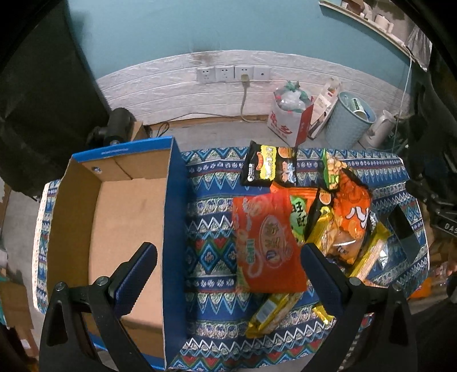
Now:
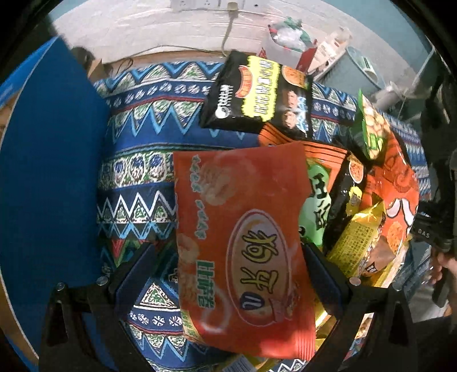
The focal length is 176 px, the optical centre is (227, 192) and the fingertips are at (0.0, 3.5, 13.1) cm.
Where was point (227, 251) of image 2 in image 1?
[259, 233]
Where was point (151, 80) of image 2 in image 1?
[211, 159]
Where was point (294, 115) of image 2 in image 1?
[286, 174]
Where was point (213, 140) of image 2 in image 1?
[247, 192]
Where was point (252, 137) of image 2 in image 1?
[266, 189]
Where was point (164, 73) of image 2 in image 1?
[217, 156]
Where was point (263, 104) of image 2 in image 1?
[269, 171]
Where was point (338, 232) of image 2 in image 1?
[312, 228]
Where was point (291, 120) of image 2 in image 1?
[284, 177]
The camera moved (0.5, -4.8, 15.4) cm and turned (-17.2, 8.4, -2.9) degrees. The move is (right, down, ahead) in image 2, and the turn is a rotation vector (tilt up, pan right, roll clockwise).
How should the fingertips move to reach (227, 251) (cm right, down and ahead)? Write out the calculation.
In image 1: (259, 233)
Lens distortion: small
Corrected for the turn = (259, 233) rotated by (17.2, -8.4, 2.9) degrees = (232, 180)
Shift in y = 180 − 251 = -71 px
Pixels from centre = 180 − 192 = -12 px
Depth = (focal length × move down − pixels from centre × move ahead) / shift = (176 × (-4.8) − (-12) × 15.4) / (-71) = (-844.8 − (-184.8)) / (-71) = -660 / (-71) = 9.3 cm
Right of the camera = (x − centre x) × depth / focal length = (227 − 227) × 9.3 / 176 = 0.0 cm
Down from the camera = (y − centre y) × depth / focal length = (251 − 192) × 9.3 / 176 = 3.1 cm
Offset = (right, down, depth) − fingertips = (0.0, 3.1, 9.3) − (0.0, 3.5, 13.1) = (0.0, -0.4, -3.8) cm
Between the fingers? maybe
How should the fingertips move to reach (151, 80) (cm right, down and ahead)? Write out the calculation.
In image 1: (211, 159)
Lens distortion: too large to triangulate
Depth ≈ 13.7 cm
Right of the camera ≈ -7.6 cm
Down from the camera ≈ -11.2 cm
Offset = (right, down, depth) − fingertips = (-7.6, -11.2, 13.7) − (0.0, 3.5, 13.1) = (-7.6, -14.7, 0.6) cm
Between the fingers? no
